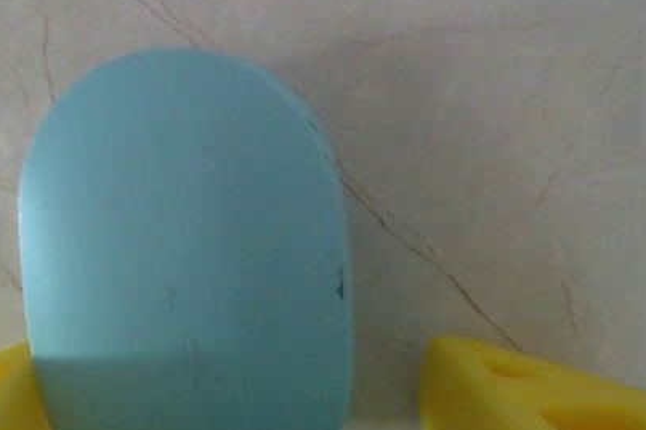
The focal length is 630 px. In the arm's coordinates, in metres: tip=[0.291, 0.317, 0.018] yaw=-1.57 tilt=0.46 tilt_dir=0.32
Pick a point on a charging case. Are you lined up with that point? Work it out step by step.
Charging case: pixel (185, 294)
Going straight down, the gripper lands at: (243, 373)
Gap right in the picture ≈ -0.003 m
Gap up in the picture ≈ 0.017 m
Picture right, in the arm's axes = (cos(yaw), sin(yaw)) = (cos(-1.57), sin(-1.57)) = (0.001, -1.000)
Picture up, in the arm's axes = (-sin(yaw), cos(yaw)) = (1.000, 0.001)
Move = gap right × picture right + gap up × picture up = -0.003 × (0.001, -1.000) + 0.017 × (1.000, 0.001) = (0.017, 0.003) m
Goal = tip + move = (0.291, 0.317) + (0.017, 0.003) = (0.308, 0.320) m
Length of the move = √(0.017² + 0.003²) = 0.017 m
Lined up (within 0.02 m)? 0.017 < 0.02, so yes
